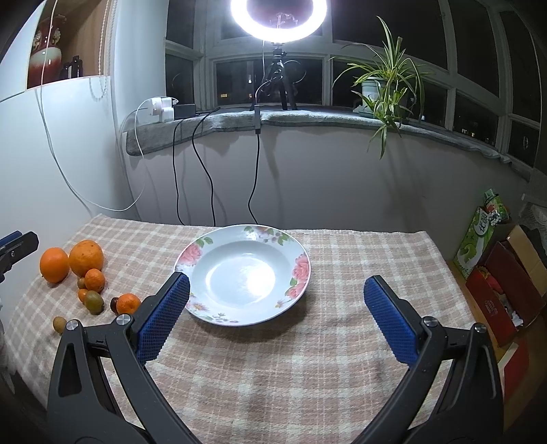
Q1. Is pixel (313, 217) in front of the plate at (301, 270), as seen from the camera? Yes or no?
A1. no

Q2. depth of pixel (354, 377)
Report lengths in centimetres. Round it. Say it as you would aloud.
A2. fifteen centimetres

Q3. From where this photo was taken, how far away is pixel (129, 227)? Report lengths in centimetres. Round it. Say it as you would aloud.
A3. thirty-nine centimetres

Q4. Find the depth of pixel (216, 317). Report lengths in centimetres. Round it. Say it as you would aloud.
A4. twenty centimetres

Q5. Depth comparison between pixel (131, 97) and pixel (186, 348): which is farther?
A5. pixel (131, 97)

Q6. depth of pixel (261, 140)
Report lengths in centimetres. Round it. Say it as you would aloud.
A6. forty-eight centimetres

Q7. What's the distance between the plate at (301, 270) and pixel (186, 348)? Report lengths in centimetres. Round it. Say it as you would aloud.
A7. seventeen centimetres

